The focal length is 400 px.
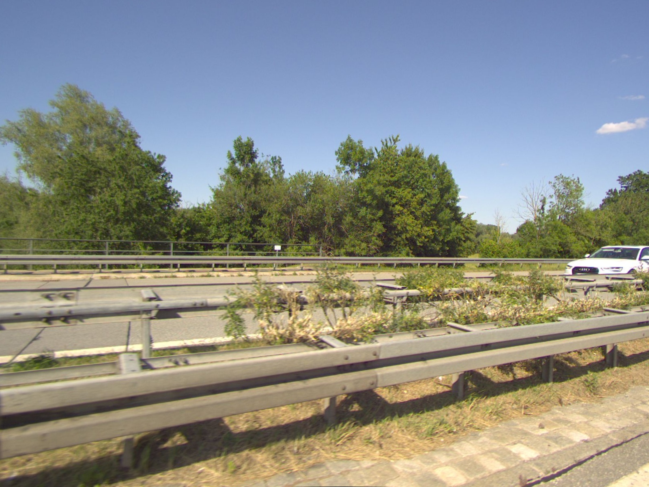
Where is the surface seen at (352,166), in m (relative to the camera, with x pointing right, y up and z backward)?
(2.41, 6.34, -34.12)

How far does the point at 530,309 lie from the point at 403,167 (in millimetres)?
35262

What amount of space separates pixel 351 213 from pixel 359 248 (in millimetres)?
4205

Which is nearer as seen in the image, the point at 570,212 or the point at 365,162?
the point at 365,162

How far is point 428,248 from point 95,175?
2969 centimetres

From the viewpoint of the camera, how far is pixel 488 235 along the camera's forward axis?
57.3 metres

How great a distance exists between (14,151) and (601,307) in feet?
127

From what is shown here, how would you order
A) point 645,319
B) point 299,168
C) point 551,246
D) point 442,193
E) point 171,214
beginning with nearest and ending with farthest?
point 645,319
point 299,168
point 171,214
point 442,193
point 551,246

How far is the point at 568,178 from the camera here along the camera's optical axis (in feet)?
214

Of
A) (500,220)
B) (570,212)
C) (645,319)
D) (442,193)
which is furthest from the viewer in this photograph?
(570,212)

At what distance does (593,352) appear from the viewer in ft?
16.4

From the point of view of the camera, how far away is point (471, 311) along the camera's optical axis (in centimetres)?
396

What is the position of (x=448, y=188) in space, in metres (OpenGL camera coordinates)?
(13.88, 5.95, -44.28)

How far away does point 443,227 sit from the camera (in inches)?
1707

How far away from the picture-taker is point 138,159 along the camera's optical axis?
73.5 feet

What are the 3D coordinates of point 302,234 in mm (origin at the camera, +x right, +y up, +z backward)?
(-1943, 772, -36178)

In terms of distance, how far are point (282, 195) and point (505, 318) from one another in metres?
28.1

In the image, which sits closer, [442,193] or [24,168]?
[24,168]

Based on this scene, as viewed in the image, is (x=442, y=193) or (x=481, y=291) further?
(x=442, y=193)

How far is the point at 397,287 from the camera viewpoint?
457cm

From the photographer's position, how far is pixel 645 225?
74.9m

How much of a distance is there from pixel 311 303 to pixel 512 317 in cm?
197

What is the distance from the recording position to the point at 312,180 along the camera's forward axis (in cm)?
3265
